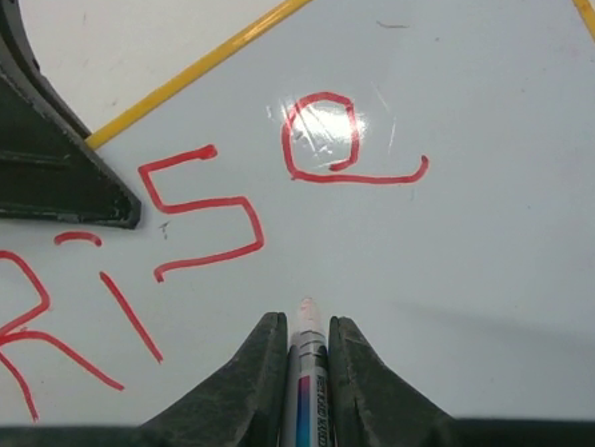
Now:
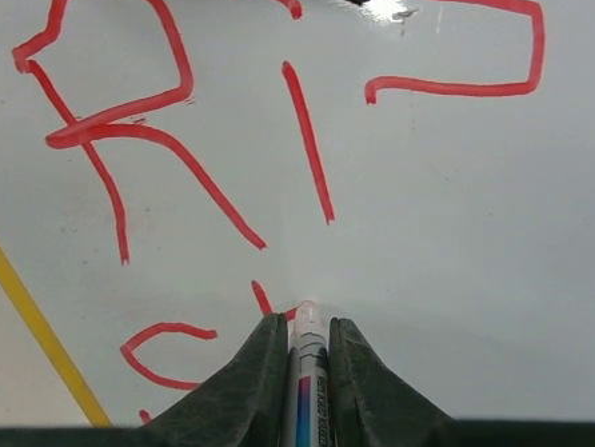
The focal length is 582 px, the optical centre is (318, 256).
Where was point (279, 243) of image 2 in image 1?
[132, 384]
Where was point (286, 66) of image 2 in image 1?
[101, 274]
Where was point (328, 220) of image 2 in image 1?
[159, 361]
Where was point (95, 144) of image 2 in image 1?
[0, 349]
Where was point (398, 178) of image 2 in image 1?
[195, 322]
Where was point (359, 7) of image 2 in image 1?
[134, 230]
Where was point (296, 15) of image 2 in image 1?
[99, 244]
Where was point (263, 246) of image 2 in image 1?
[122, 388]
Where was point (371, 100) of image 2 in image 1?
[160, 280]
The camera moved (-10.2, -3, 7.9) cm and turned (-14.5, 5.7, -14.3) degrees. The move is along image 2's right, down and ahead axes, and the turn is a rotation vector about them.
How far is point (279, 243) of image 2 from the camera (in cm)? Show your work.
Match in image 1: (132, 384)
Lens distortion: small
With the camera's turn undone = (132, 384) rotated by (14.5, -5.7, 14.3) degrees = (61, 180)
Disparity in x = 61 - 279 = -218 px
Pixels from centre = 61 - 318 = -257 px
Depth = (focal length * move right - pixels from centre * move ahead) / disparity = (582 * (-10.2) - (-257) * 7.9) / (-218) = (-5936.4 - (-2030.3)) / (-218) = -3906.1 / (-218) = 17.9 cm
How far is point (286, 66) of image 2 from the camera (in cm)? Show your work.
Match in image 1: (101, 274)
Lens distortion: small
With the camera's turn undone = (101, 274) rotated by (14.5, -5.7, 14.3) degrees = (45, 56)
Disparity in x = 45 - 286 = -241 px
Pixels from centre = 45 - 318 = -273 px
Depth = (focal length * move right - pixels from centre * move ahead) / disparity = (582 * (-10.2) - (-273) * 7.9) / (-241) = (-5936.4 - (-2156.7)) / (-241) = -3779.7 / (-241) = 15.7 cm
